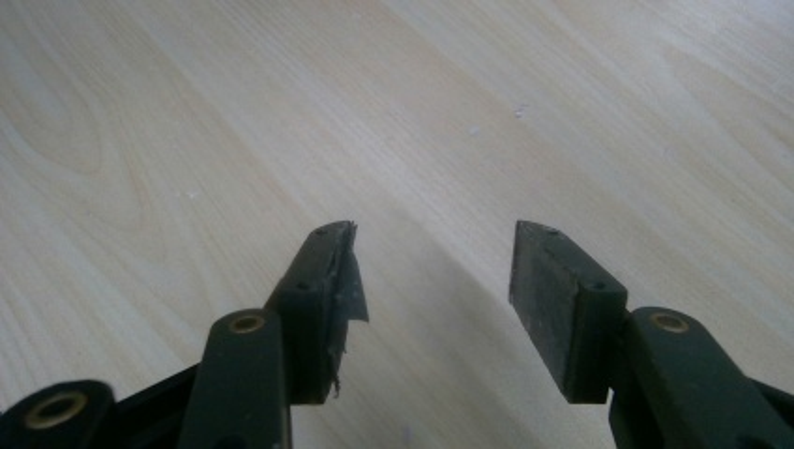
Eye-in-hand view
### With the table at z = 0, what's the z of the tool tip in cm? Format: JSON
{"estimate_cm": 2.8}

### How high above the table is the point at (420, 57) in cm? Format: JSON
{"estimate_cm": 0.0}

